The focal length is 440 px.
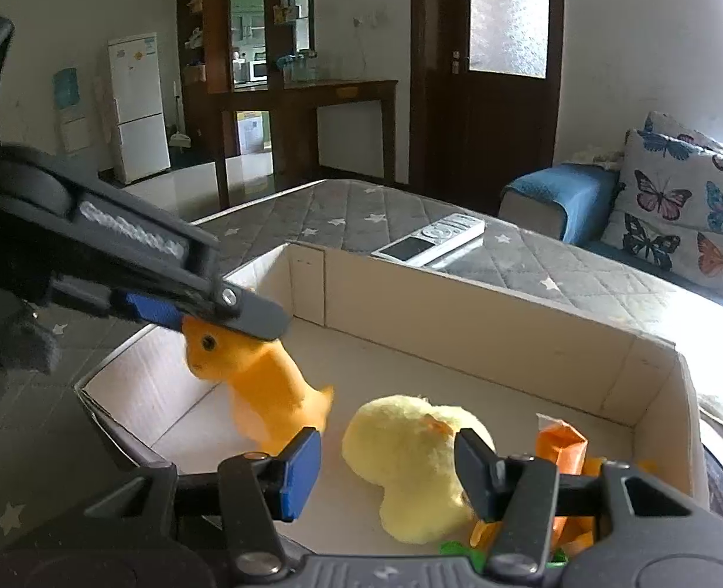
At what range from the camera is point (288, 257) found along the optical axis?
1.047 feet

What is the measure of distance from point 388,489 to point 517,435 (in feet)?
0.338

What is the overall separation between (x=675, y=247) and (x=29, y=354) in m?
1.543

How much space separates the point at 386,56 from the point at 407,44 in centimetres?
16.6

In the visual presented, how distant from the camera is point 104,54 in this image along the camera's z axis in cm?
328.3

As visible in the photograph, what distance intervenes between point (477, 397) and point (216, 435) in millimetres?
168

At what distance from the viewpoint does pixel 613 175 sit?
1.361 m

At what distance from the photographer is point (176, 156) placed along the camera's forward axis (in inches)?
159.96

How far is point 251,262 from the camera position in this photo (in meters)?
0.290

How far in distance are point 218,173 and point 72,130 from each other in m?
2.251

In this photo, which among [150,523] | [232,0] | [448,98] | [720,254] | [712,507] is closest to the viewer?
[150,523]

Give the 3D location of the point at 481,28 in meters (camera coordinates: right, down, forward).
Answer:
(0.663, -1.552, 2.115)

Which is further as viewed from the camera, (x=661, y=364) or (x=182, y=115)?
(x=182, y=115)

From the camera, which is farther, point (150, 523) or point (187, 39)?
point (187, 39)

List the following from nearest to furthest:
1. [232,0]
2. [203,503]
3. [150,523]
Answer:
[150,523] < [203,503] < [232,0]

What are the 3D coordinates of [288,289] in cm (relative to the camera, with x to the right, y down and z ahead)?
(-5.6, -0.4, 33.2)

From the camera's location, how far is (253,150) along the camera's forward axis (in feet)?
12.889

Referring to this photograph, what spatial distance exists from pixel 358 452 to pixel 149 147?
433.4 cm

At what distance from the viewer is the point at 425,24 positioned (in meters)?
2.050

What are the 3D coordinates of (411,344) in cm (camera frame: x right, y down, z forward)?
(3.5, 3.5, 30.5)

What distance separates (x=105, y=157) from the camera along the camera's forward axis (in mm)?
3689

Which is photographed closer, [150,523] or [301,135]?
[150,523]

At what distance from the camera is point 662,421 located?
195 millimetres
